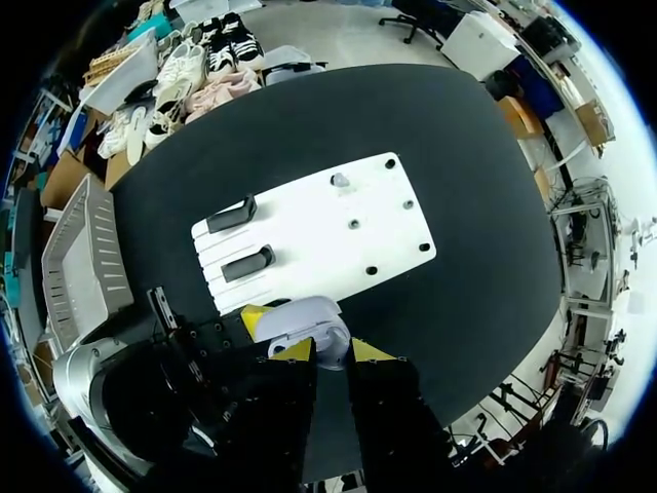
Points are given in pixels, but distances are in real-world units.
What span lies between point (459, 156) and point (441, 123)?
0.068 metres

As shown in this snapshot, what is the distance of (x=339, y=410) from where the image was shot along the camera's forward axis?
0.269 meters

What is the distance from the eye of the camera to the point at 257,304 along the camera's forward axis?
0.252 m

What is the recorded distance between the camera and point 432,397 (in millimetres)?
288

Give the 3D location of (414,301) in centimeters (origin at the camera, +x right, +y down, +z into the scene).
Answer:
(11.2, 6.0, 28.0)

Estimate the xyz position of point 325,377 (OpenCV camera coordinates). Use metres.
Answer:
(-0.010, 0.165, 0.267)

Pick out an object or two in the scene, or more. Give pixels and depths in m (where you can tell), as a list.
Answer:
- small pale earbud (331, 355)
- black stands (248, 263): 0.228 m

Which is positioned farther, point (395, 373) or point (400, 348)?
point (400, 348)

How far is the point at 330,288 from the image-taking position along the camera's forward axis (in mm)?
261

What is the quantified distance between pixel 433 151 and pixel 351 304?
0.266 m

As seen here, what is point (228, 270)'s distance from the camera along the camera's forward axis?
222mm

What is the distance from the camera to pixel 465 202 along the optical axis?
0.956 feet

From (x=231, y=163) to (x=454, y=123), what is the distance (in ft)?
1.254

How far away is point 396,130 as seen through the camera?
0.924ft

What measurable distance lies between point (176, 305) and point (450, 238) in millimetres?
411

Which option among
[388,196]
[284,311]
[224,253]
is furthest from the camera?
[388,196]

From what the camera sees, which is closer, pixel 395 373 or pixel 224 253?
pixel 395 373

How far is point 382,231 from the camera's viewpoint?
0.880 ft
